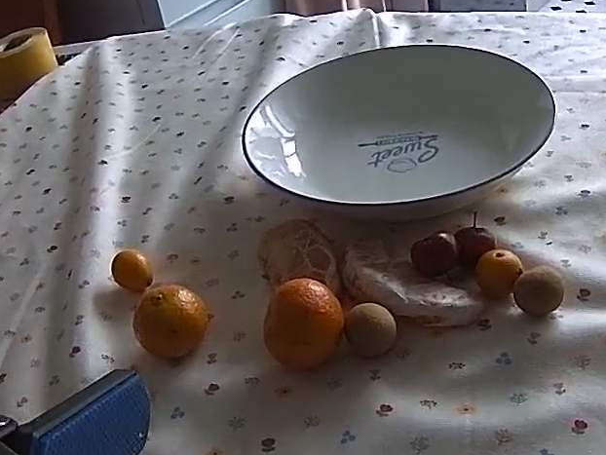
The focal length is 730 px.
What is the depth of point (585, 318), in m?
0.357
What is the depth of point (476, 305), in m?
0.363
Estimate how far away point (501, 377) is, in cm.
33.3
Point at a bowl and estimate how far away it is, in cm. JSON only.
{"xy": [399, 131], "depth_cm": 51.7}
